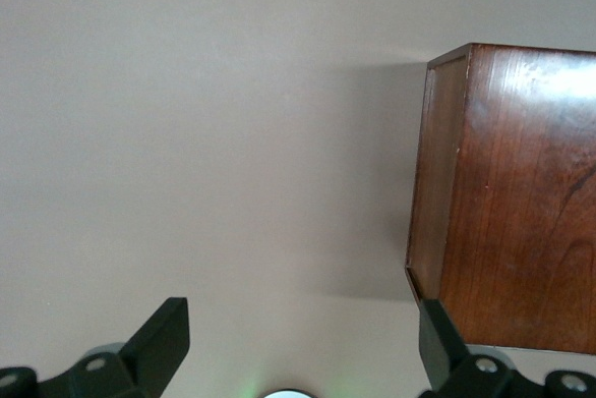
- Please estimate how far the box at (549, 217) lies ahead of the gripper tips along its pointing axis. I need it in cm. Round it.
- 27 cm
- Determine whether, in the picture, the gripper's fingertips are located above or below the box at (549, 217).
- below
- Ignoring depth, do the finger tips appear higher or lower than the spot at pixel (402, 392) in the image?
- higher
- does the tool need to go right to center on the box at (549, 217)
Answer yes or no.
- yes
